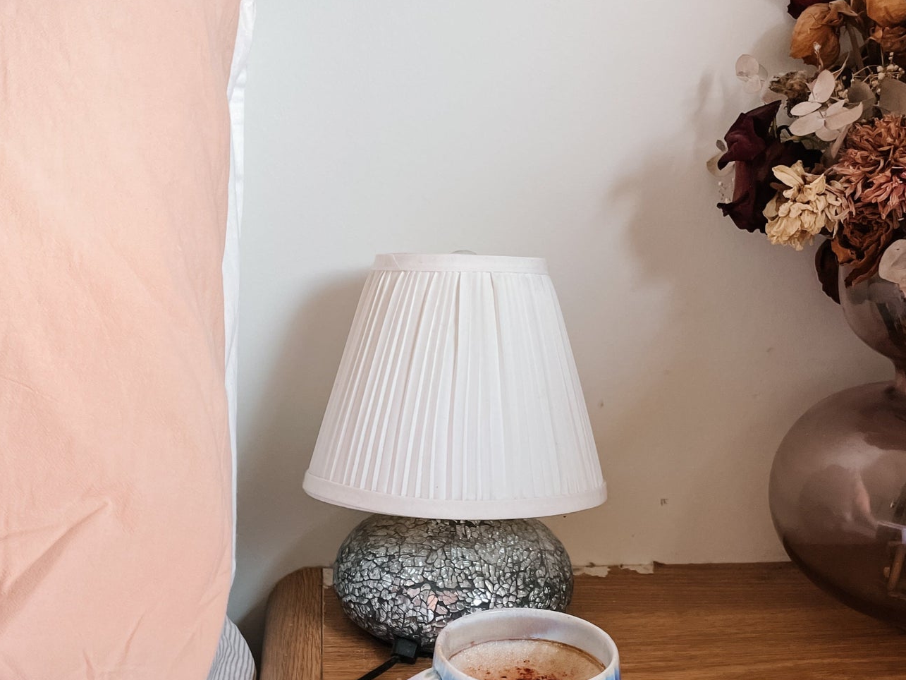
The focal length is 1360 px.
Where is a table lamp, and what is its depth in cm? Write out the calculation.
Location: (453, 442)
Opposite edges: (430, 646), (470, 255)
Size in pixels = sqrt((470 - 430)^2 + (646 - 255)^2) = 393 px
True size ≈ 23.5 cm
Depth = focal length * true size / size in pixels = 1360 * 23.5 / 393 = 81.3 cm
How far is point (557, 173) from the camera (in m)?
0.975
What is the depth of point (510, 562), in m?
0.822
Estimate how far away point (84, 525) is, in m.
0.628
